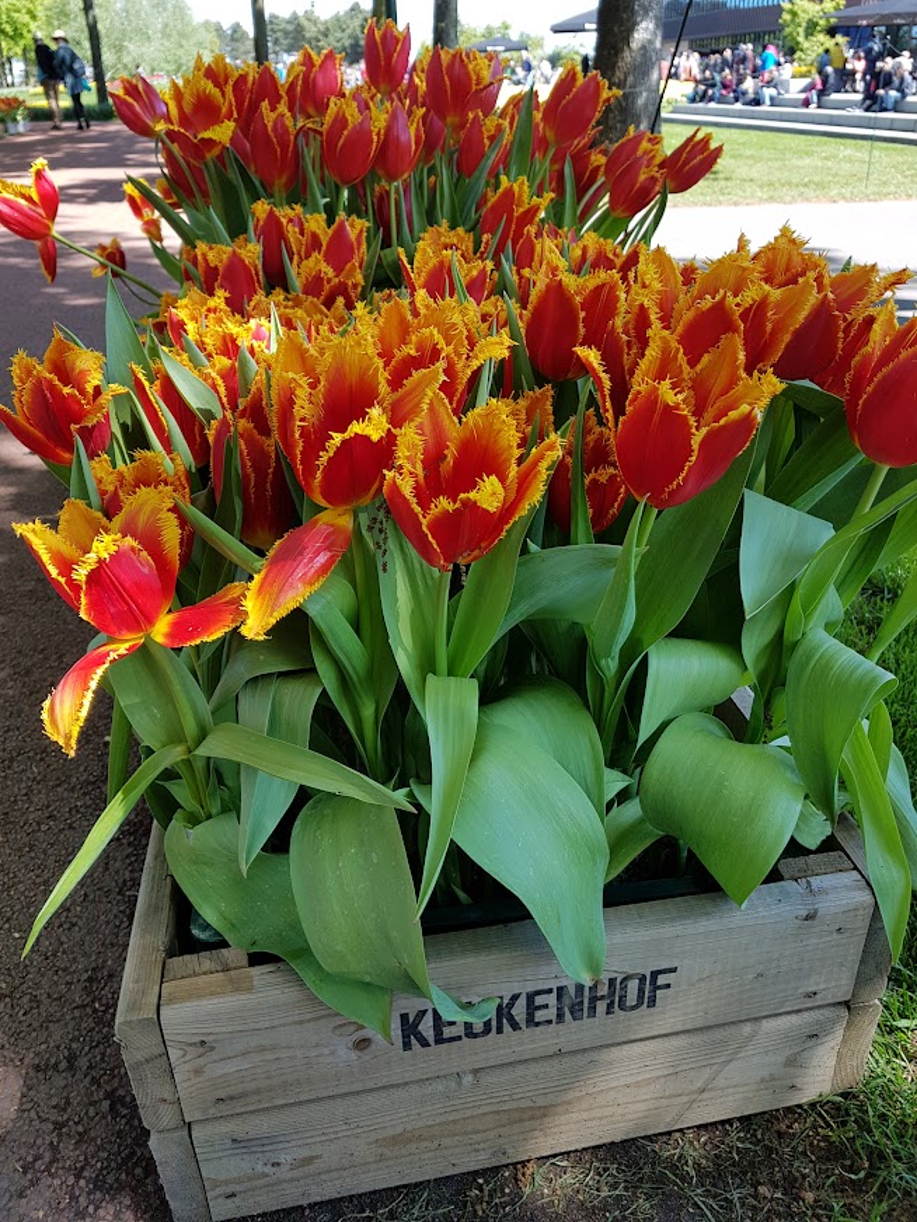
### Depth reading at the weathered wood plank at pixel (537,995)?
~4.3 feet

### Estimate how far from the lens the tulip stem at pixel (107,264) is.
~5.7 feet

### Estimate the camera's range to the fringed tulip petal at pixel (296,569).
~3.5 feet

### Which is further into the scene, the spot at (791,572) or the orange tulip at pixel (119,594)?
the spot at (791,572)

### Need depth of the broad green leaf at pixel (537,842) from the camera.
~3.8 feet

